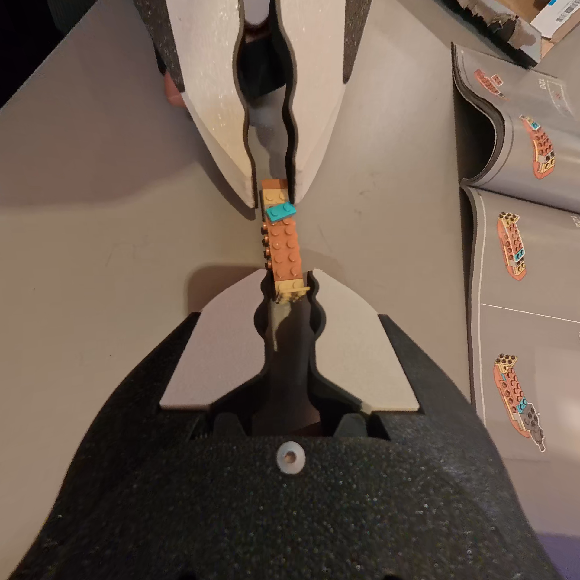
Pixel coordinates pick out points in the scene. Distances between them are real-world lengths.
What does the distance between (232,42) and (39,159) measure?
13.3 cm

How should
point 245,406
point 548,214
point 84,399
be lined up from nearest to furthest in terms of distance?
point 245,406 → point 84,399 → point 548,214

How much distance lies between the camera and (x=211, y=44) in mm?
95

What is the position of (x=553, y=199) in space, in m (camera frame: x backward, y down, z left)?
(-0.188, -0.070, -0.204)

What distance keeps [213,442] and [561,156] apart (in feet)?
0.886

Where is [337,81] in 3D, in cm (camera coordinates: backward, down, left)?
(-10.6, -9.1, -2.1)

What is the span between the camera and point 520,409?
0.521 feet

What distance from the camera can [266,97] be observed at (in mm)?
181

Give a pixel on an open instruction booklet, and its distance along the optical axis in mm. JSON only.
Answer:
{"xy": [527, 282], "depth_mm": 179}

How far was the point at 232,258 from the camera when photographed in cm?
14.9

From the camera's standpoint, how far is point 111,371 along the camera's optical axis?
12.4cm

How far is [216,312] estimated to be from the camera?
0.094m

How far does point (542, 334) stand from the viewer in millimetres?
174

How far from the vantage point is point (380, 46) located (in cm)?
21.5

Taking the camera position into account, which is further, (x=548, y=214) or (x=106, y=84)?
(x=548, y=214)

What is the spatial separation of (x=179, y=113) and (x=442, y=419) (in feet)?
0.707

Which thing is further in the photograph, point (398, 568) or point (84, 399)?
point (84, 399)

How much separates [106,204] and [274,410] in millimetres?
153
